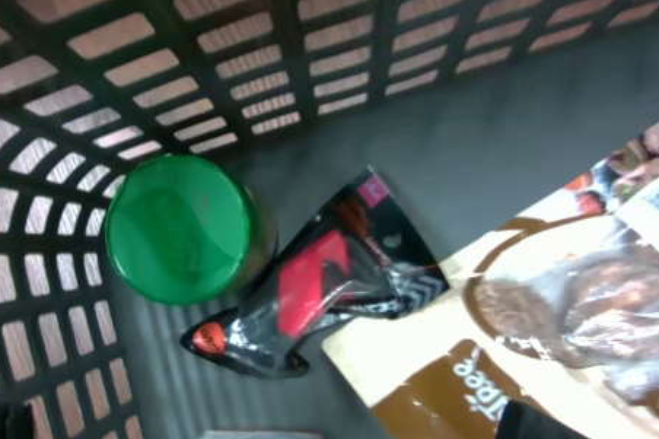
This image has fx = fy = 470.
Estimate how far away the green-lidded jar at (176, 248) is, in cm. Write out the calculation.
Physical span: about 6.5 cm
Endpoints: (143, 295), (228, 177)
Apparent span = sqrt((228 - 143)^2 + (295 - 177)^2) = 145 px
Depth = focal length * physical span / apparent span = 470 * 6.5 / 145 = 21.1 cm
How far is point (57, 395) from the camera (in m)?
0.238
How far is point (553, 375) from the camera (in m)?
0.234
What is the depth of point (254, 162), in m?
0.283
